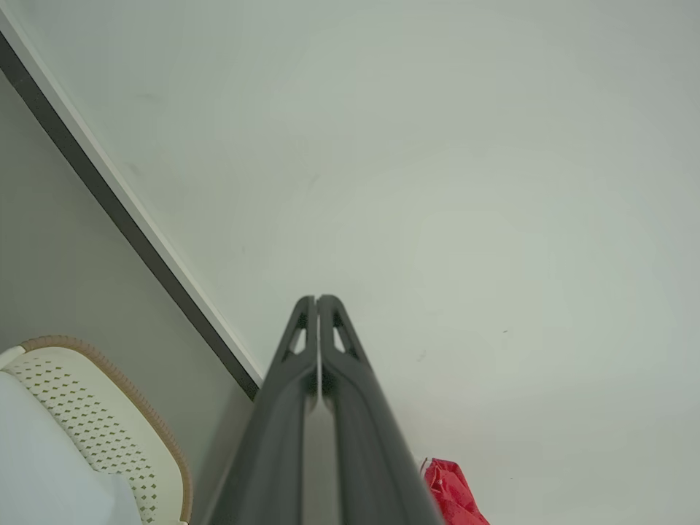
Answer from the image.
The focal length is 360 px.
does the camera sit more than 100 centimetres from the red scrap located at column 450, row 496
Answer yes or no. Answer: no
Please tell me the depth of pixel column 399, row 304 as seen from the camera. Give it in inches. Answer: roughly 27.3 inches
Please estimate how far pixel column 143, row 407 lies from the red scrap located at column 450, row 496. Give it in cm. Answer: roughly 54.1 centimetres
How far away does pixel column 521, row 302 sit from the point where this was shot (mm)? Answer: roughly 682 millimetres
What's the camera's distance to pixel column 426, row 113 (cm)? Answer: roughly 51.7 centimetres
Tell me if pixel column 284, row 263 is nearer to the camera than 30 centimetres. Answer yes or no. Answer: no
